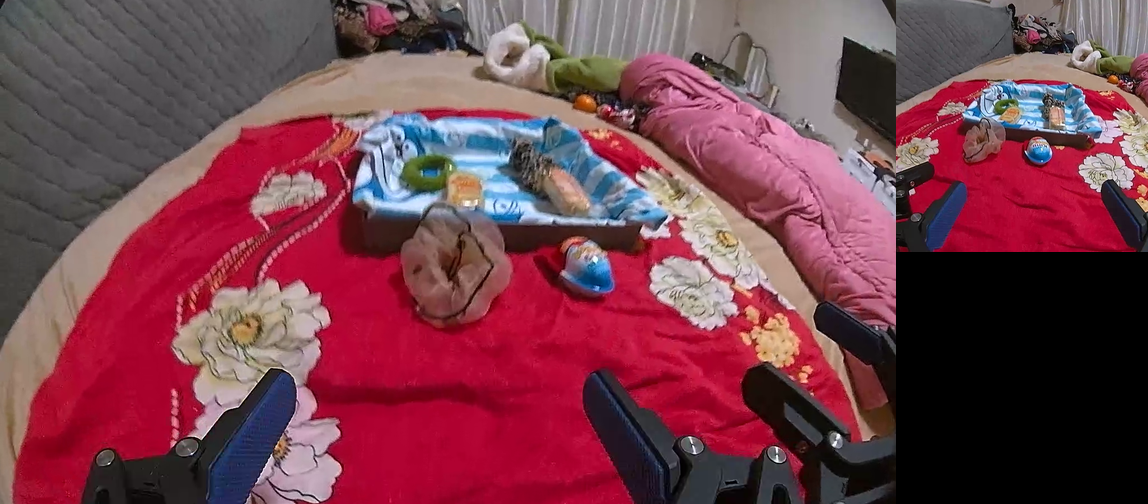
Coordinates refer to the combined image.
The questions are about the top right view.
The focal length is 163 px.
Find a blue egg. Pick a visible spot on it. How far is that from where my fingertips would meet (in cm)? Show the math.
Where the fingertips would meet: at (1036, 179), depth ≈ 12.9 cm
Blue egg: at (1038, 150), depth ≈ 29.6 cm
Ahead = object depth - fingertip depth = 29.6 - 12.9 = 16.7 cm
Right of the fingertips ≈ 0.5 cm
Down from the fingertips ≈ -0.8 cm
Total distance = sqrt(ahead^2 + right^2 + down^2) = sqrt(16.7^2 + 0.5^2 + (-0.8)^2) = 16.7 cm
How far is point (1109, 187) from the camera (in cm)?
9.8
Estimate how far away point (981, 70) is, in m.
0.949
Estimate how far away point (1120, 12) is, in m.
1.791
